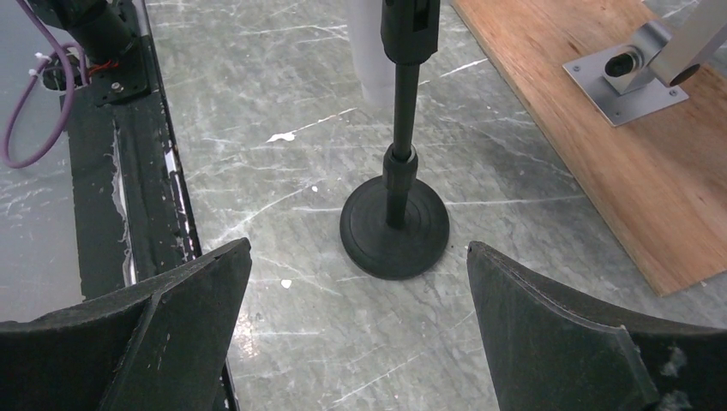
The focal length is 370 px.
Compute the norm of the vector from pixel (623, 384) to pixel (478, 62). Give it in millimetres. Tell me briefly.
approx 477 millimeters

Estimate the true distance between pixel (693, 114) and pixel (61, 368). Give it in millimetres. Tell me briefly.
Looks like 551 millimeters.

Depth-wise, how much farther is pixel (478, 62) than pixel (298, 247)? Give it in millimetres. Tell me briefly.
Roughly 93 millimeters farther from the camera.

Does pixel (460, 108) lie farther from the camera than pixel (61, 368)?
yes

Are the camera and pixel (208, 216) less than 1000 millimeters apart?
yes

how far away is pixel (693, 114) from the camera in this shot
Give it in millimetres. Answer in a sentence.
It's about 407 millimeters away.

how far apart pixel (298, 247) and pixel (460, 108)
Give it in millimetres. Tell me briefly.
About 250 millimeters apart.

